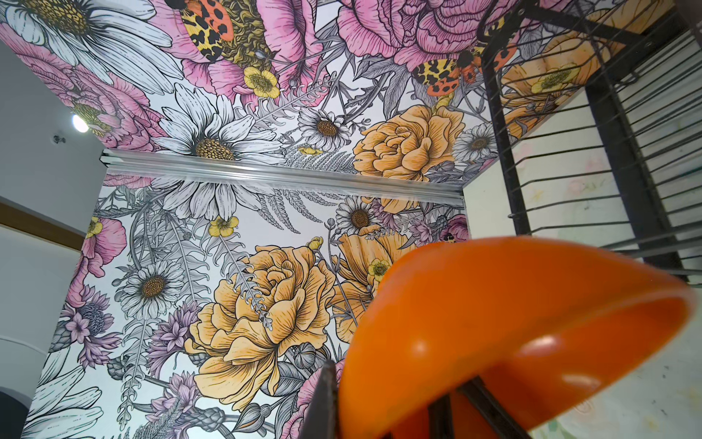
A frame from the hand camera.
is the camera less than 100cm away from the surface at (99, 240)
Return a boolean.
True
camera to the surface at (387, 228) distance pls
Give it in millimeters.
Approximately 702mm.
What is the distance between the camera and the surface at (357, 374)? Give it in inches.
I'd say 2.7in.
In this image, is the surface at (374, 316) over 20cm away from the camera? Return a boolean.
False
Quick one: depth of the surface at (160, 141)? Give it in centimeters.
It's 57.3cm away.
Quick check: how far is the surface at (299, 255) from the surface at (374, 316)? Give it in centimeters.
About 56.7cm, straight-line.
